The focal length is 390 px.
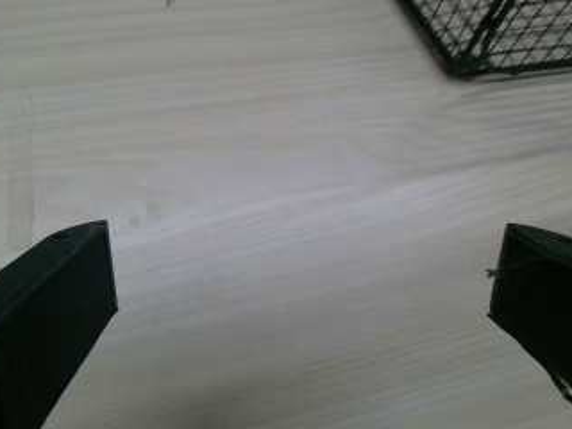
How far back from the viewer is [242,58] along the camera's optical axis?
0.695ft

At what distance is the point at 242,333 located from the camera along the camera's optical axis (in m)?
0.14

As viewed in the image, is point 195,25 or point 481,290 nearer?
point 481,290

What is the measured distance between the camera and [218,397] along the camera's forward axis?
130mm

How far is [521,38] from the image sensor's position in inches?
9.45

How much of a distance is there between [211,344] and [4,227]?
97 mm

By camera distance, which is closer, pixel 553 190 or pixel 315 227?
pixel 315 227

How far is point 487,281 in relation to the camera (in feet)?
0.52

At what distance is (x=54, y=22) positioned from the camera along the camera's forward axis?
21.3 cm

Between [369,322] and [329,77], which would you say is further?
[329,77]

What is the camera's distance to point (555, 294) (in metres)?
0.07

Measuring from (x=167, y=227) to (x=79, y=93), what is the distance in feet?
0.30

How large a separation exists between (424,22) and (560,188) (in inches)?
4.77

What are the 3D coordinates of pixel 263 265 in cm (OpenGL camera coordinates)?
(-0.9, -2.0, -15.4)

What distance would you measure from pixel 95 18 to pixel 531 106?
24.8 cm

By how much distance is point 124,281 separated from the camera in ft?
0.48

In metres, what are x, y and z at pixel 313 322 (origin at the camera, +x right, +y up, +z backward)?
(0.010, -0.040, -0.145)
